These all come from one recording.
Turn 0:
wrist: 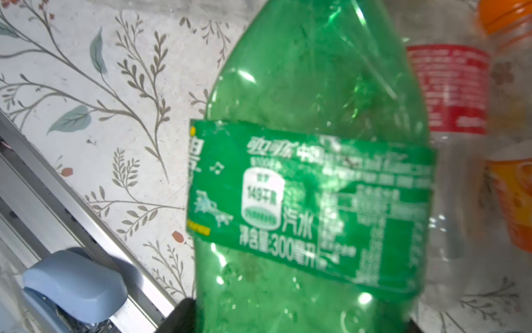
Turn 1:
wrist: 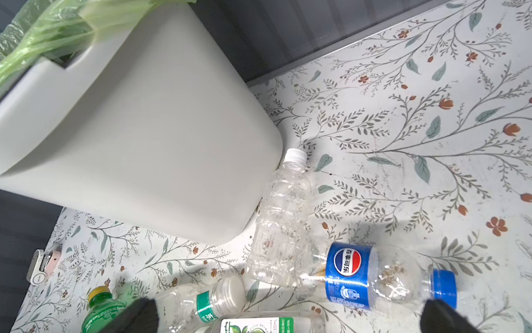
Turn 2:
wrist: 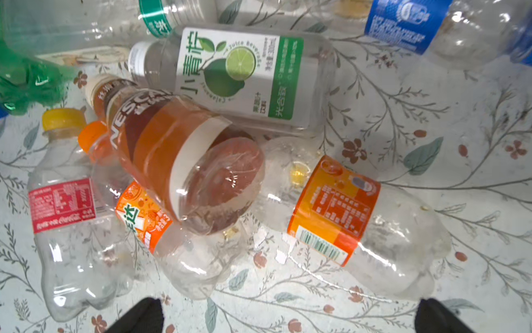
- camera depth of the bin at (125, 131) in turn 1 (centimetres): 24.4
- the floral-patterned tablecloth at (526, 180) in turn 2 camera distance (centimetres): 17.3
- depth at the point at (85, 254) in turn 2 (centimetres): 23.1
